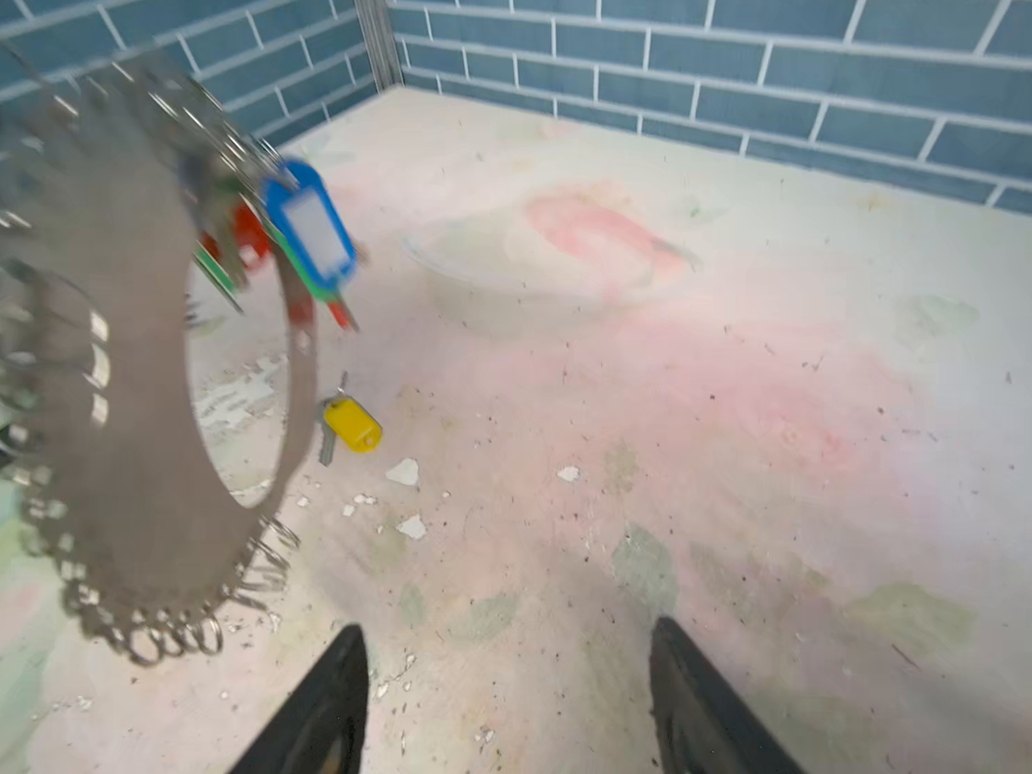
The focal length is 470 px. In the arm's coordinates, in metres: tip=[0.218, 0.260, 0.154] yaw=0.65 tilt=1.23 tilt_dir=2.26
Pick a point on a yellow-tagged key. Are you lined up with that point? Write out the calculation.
Yellow-tagged key: at (348, 418)
Where the gripper would land if it went straight down: (540, 754)
Offset right in the picture ≈ -0.115 m
Offset up in the picture ≈ 0.169 m
Picture right, in the arm's axes = (cos(yaw), sin(yaw)) = (cos(0.65), sin(0.65)) = (0.796, 0.605)
Picture up, in the arm's axes = (-sin(yaw), cos(yaw)) = (-0.605, 0.796)
Move = offset right × picture right + offset up × picture up = -0.115 × (0.796, 0.605) + 0.169 × (-0.605, 0.796) = (-0.194, 0.065) m
New position = tip + move = (0.218, 0.260) + (-0.194, 0.065) = (0.024, 0.325) m
Distance to move = √((-0.194)² + 0.065²) = 0.205 m
Lined up (within 0.02 m)? 0.205 ≥ 0.02, so no
